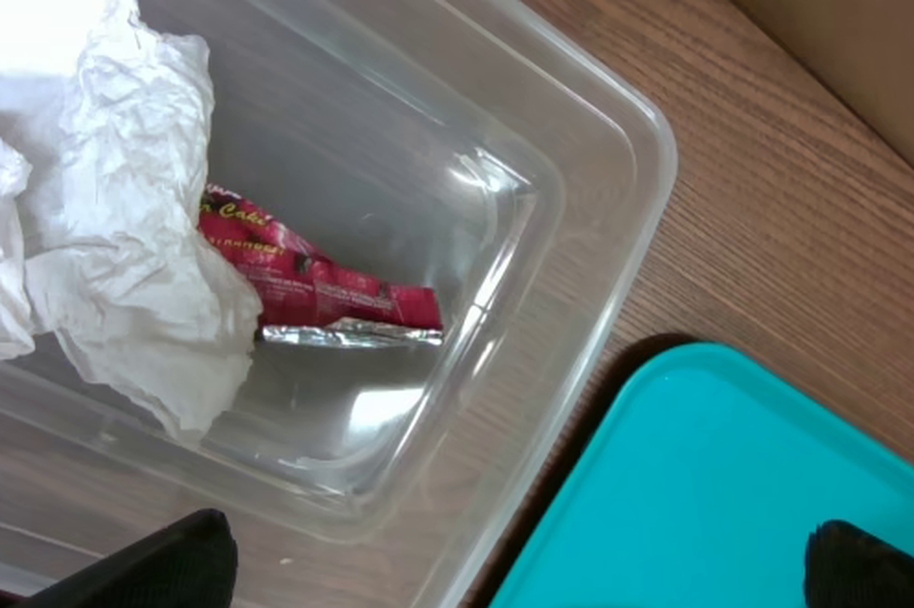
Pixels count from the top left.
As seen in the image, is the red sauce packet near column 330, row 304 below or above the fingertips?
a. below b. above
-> b
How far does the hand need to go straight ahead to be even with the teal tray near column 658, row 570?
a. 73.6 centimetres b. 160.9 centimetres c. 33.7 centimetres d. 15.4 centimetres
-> d
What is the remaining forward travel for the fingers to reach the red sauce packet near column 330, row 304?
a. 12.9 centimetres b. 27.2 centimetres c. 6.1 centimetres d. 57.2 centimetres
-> a
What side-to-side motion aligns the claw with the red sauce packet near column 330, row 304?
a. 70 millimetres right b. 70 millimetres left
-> b
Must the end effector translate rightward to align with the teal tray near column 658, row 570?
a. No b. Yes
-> b
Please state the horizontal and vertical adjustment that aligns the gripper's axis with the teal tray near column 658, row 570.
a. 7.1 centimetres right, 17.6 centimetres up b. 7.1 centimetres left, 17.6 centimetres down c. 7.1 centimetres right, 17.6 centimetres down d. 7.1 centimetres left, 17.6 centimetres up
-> c
